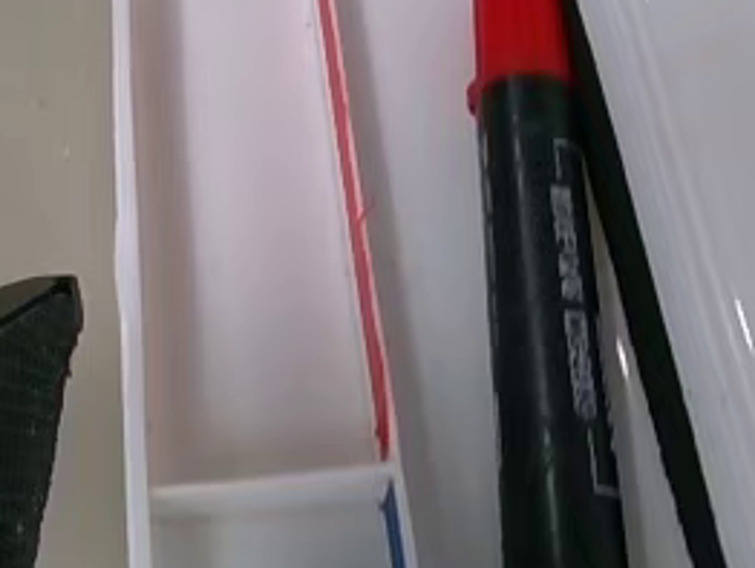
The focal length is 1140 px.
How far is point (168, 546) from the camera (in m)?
0.18
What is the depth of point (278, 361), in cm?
20.4
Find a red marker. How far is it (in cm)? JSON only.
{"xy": [546, 304], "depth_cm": 19.1}
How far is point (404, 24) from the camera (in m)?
0.24
